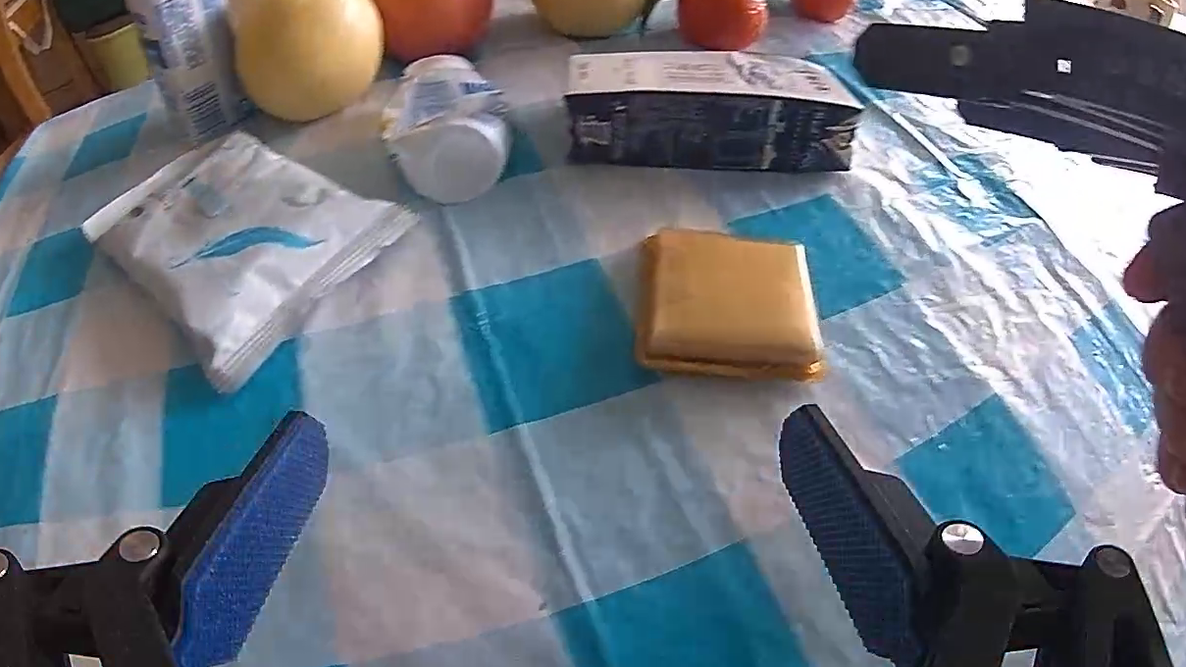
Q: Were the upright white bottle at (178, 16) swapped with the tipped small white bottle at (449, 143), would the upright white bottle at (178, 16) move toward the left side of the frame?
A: No.
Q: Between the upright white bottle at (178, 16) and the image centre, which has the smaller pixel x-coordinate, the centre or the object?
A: The object.
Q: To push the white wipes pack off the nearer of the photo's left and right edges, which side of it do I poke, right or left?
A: Right.
